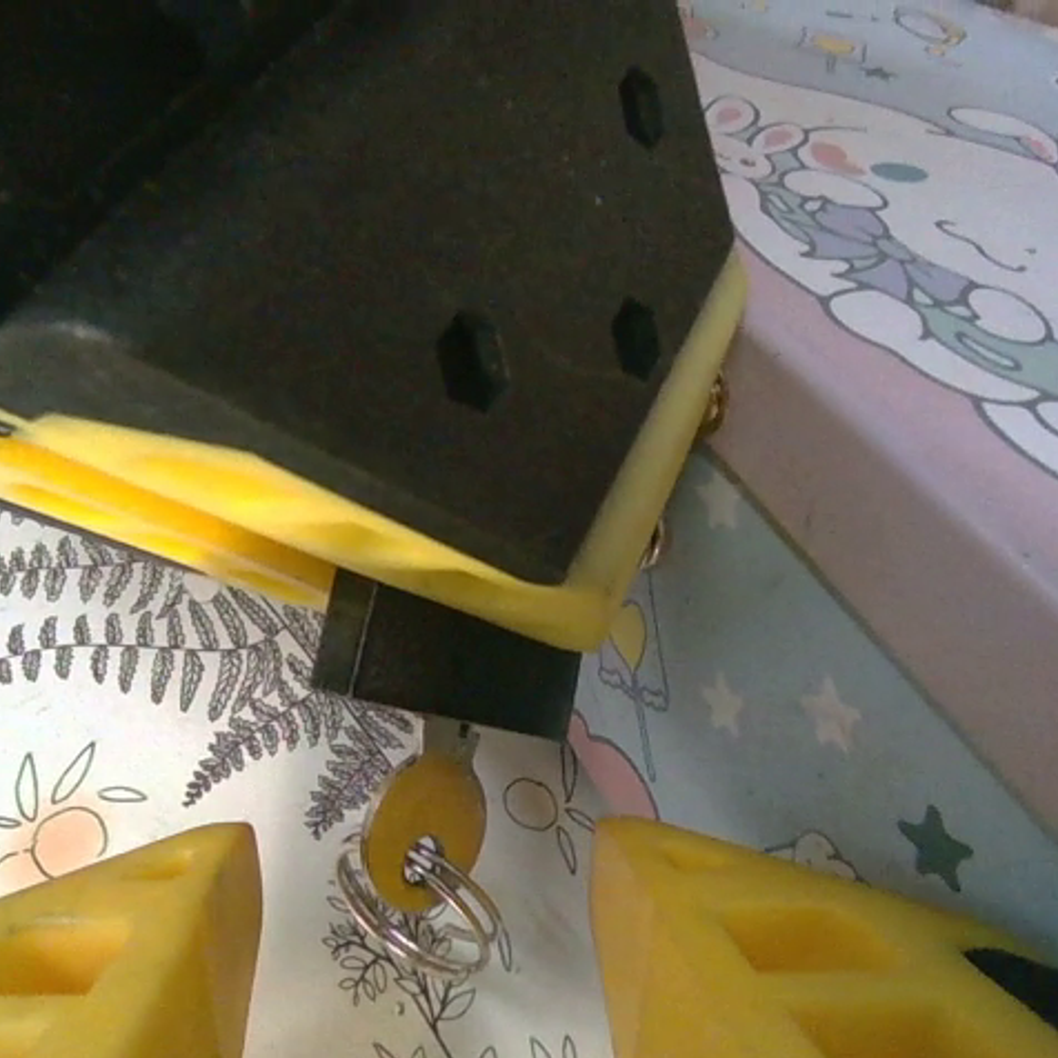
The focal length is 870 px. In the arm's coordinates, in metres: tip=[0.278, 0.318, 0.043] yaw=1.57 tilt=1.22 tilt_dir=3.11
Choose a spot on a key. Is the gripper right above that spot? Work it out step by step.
Key: pixel (432, 805)
Where the gripper would land: (426, 863)
Error right in the picture ≈ 0.000 m
Error up in the picture ≈ 0.004 m
Picture right, in the arm's axes = (cos(yaw), sin(yaw)) = (cos(1.57), sin(1.57)) = (0.001, 1.000)
Picture up, in the arm's axes = (-sin(yaw), cos(yaw)) = (-1.000, 0.001)
Move = error right · picture right + error up · picture up = 0.000 · (0.001, 1.000) + 0.004 · (-1.000, 0.001) = (-0.004, 0.000) m
Target = tip + move = (0.278, 0.318) + (-0.004, 0.000) = (0.274, 0.318) m
Length of the move = √((-0.004)² + 0.000²) = 0.004 m
Lined up (within 0.02 m)? 0.004 < 0.02, so yes
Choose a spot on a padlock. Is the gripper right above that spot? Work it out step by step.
Padlock: pixel (443, 663)
Where the gripper would land: (426, 863)
Error right in the picture ≈ -0.001 m
Error up in the picture ≈ 0.008 m
Picture right, in the arm's axes = (cos(yaw), sin(yaw)) = (cos(1.57), sin(1.57)) = (0.001, 1.000)
Picture up, in the arm's axes = (-sin(yaw), cos(yaw)) = (-1.000, 0.001)
Move = error right · picture right + error up · picture up = -0.001 · (0.001, 1.000) + 0.008 · (-1.000, 0.001) = (-0.008, -0.001) m
Target = tip + move = (0.278, 0.318) + (-0.008, -0.001) = (0.270, 0.317) m
Length of the move = √((-0.008)² + (-0.001)²) = 0.008 m
Lined up (within 0.02 m)? 0.008 < 0.02, so yes
